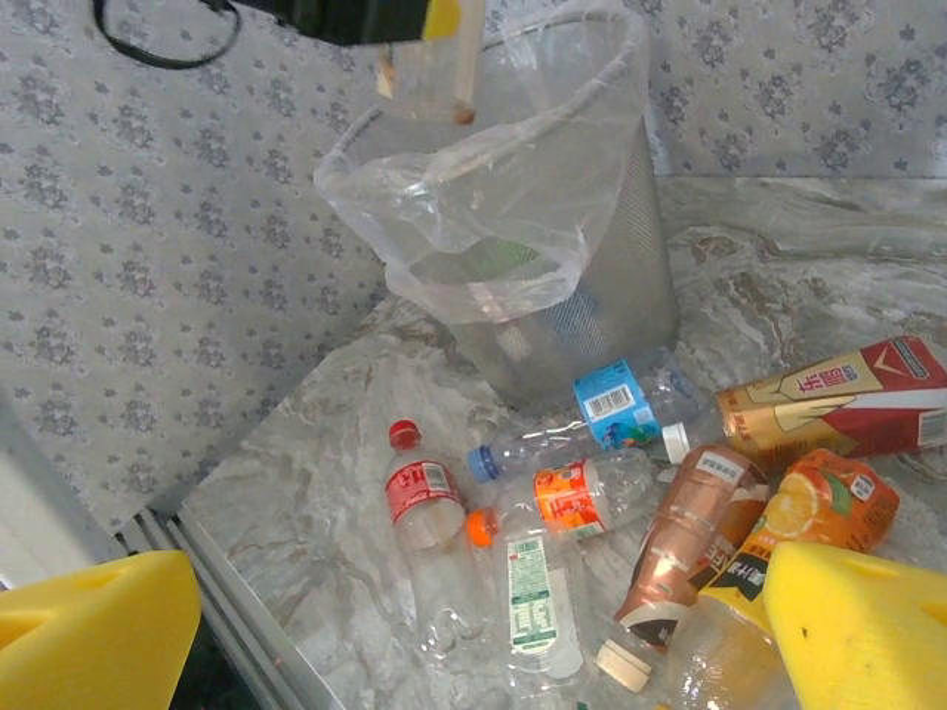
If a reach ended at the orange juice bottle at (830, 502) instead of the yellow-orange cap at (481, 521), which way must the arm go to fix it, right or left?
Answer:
Left
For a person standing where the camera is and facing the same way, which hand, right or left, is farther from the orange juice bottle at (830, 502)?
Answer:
Left
